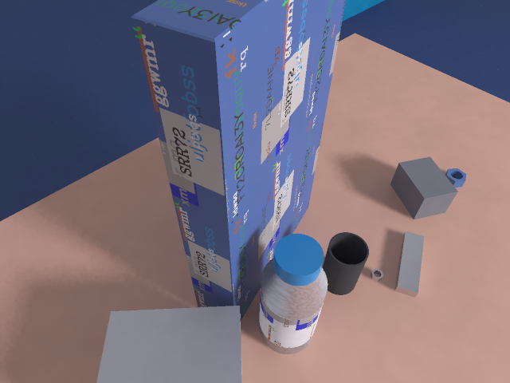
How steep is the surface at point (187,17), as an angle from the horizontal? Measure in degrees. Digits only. 0
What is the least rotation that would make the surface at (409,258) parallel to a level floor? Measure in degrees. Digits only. 0
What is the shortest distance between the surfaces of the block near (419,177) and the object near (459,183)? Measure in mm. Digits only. 23
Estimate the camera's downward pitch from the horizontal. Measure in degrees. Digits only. 49
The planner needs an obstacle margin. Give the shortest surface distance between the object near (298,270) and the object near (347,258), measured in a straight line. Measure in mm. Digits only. 27
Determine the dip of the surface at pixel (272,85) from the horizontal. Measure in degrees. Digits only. 90
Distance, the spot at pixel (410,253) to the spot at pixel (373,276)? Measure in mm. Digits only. 45
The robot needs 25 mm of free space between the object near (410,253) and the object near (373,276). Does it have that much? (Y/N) N
